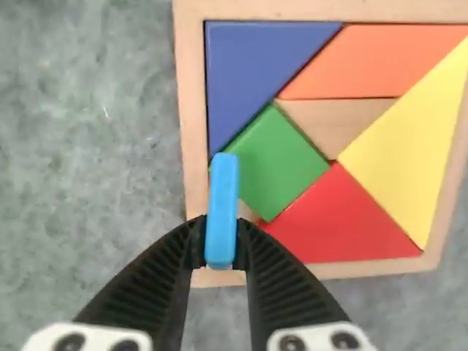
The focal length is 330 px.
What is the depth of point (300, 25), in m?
0.123
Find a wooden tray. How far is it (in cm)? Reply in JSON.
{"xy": [189, 110], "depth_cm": 12.7}
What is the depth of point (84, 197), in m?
0.141
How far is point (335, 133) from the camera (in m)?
0.136
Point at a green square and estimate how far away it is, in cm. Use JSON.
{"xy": [281, 161], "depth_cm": 13.7}
